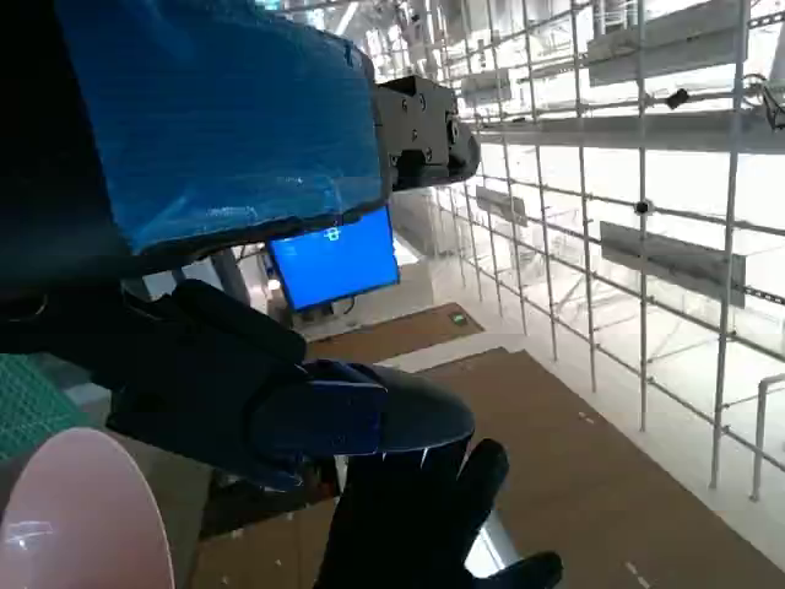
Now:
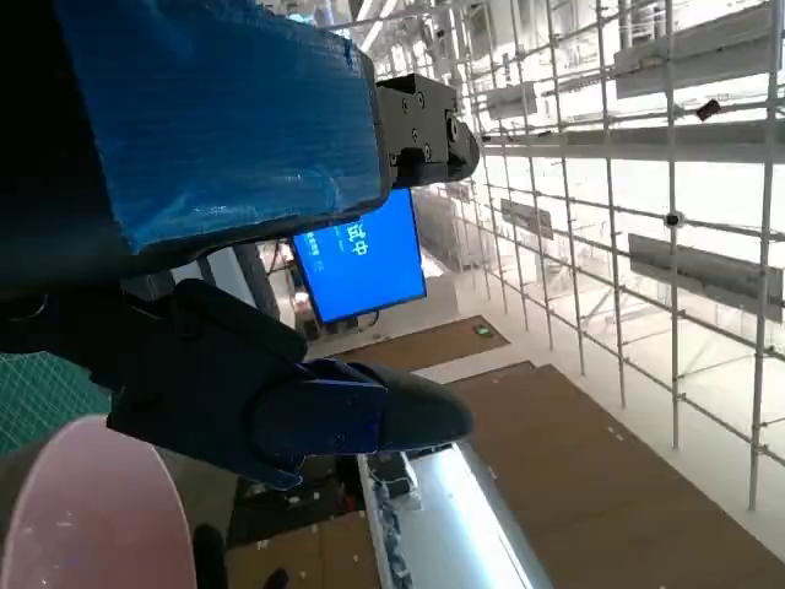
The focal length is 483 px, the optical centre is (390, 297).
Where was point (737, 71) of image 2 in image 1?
[706, 61]
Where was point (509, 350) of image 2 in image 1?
[484, 336]
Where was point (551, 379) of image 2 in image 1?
[524, 365]
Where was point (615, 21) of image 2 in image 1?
[588, 9]
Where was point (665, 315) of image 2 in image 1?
[634, 302]
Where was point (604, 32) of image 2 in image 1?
[577, 20]
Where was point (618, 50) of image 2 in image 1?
[592, 38]
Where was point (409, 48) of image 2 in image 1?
[384, 32]
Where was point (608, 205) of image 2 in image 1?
[581, 193]
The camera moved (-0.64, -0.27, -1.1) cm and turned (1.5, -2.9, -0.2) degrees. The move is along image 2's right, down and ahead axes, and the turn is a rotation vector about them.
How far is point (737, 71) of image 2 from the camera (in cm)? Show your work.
In image 1: (706, 61)
Lens distortion: small
With the camera's turn undone = (706, 61) rotated by (-1.5, 2.9, 0.2) degrees = (739, 70)
Shift in x = 739 - 737 = 2 px, too small to triangulate
Depth ≈ 210.8 cm
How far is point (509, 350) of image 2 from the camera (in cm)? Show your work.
In image 1: (484, 336)
Lens distortion: small
With the camera's turn undone = (484, 336) rotated by (-1.5, 2.9, 0.2) degrees = (510, 350)
Shift in x = 510 - 509 = 1 px, too small to triangulate
Depth ≈ 403.0 cm
